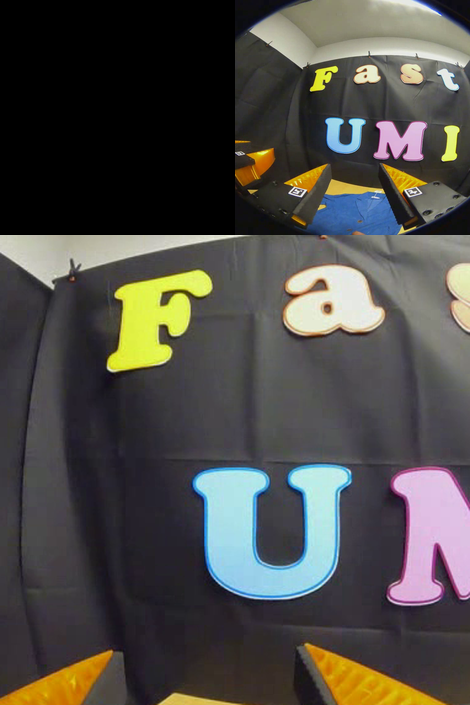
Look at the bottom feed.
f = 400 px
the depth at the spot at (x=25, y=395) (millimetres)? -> Depth: 979 mm.
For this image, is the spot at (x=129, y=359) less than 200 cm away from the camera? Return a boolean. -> true
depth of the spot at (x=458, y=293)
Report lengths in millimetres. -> Roughly 838 mm from the viewpoint.
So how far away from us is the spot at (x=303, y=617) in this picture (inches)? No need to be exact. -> About 31 in from the camera.
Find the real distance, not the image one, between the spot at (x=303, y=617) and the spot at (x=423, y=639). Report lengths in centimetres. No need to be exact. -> I get 28 cm.
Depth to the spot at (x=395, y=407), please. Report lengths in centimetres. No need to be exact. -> 83 cm, roughly.
